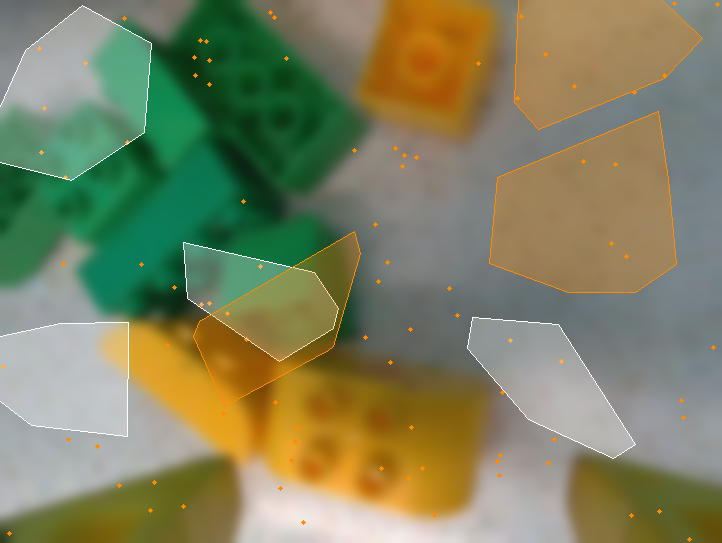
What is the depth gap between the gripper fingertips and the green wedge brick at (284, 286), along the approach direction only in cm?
5.7 cm
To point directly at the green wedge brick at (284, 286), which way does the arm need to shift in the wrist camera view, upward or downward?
up
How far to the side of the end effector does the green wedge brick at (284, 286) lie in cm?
3.4 cm to the left
